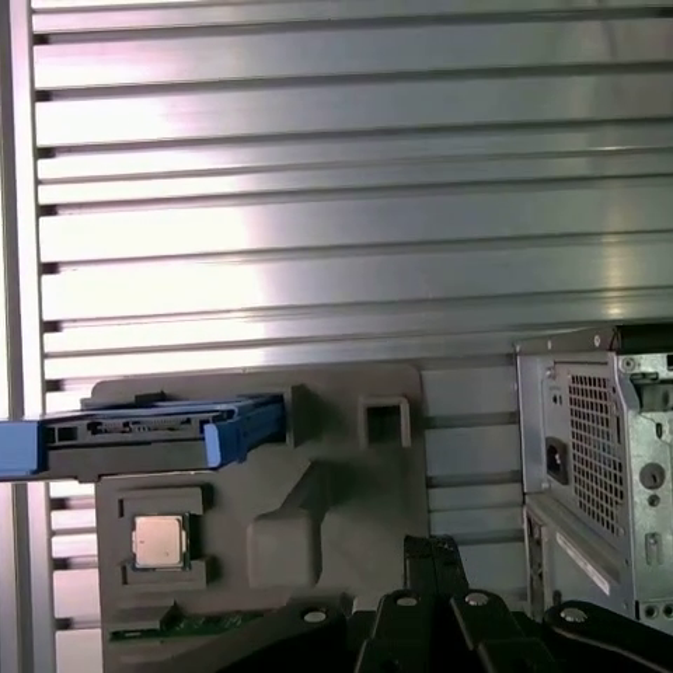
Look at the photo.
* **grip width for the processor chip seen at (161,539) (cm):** 3.4
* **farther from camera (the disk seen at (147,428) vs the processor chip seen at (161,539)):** processor chip
